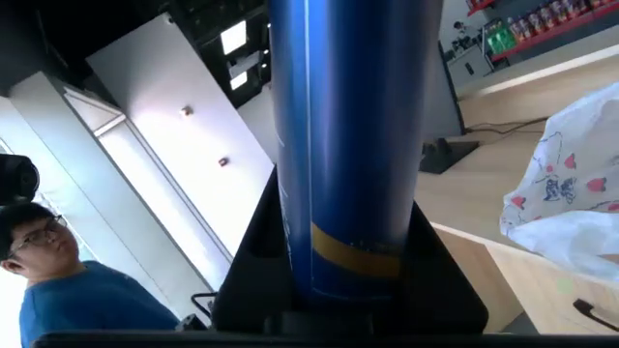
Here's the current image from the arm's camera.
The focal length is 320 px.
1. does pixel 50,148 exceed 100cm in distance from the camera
yes
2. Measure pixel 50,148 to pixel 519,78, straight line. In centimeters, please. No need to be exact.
That's roughly 343cm.
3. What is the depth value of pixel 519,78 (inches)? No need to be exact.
I'd say 34in.
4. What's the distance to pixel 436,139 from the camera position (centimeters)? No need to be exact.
Depth: 118cm.
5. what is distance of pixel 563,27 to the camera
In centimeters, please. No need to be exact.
It's about 213cm away.
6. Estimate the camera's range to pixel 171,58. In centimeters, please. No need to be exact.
Pixel 171,58 sits about 431cm away.
